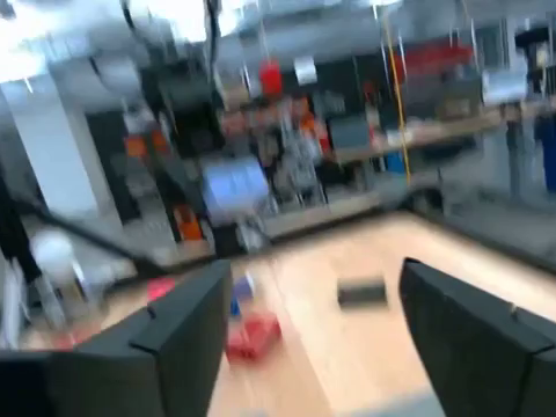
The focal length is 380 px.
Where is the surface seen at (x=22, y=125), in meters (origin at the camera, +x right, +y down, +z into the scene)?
(-3.188, -1.033, 4.662)

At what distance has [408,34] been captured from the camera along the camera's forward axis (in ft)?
16.793

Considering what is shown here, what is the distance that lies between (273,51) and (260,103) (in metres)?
3.064

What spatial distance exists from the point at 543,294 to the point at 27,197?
2.536 feet

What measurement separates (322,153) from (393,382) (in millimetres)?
2075

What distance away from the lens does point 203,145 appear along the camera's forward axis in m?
0.405

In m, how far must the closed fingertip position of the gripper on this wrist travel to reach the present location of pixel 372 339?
0.332

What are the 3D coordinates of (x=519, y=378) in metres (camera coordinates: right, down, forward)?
(0.039, 0.027, 0.060)

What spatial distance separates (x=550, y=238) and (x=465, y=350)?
111.00 inches

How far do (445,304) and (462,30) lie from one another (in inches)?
242.74

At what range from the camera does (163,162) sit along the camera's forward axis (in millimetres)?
375

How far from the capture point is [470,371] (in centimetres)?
7.3

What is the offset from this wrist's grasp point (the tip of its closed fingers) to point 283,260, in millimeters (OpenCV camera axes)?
(-2, 74, 571)

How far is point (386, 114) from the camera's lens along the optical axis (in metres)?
3.038

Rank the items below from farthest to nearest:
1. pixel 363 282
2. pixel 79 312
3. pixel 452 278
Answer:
1. pixel 79 312
2. pixel 363 282
3. pixel 452 278

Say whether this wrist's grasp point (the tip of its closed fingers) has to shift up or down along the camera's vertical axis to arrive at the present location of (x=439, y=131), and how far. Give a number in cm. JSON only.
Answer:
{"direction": "up", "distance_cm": 52.5}

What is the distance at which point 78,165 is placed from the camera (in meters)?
4.860

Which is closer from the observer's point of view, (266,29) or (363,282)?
(363,282)

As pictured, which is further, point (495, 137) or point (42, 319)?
point (495, 137)

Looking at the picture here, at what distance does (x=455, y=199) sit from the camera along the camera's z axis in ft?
10.812

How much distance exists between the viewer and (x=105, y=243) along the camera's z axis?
0.685 metres

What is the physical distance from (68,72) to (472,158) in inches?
185.50

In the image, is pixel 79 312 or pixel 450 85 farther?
pixel 450 85

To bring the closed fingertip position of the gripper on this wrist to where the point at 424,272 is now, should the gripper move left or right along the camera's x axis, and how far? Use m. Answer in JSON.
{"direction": "right", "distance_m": 0.026}

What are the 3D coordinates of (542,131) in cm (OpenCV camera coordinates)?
(204.3, -59.5, 287.8)

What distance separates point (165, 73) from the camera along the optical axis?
1.351 feet

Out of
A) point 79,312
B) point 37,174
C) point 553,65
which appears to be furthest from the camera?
point 37,174
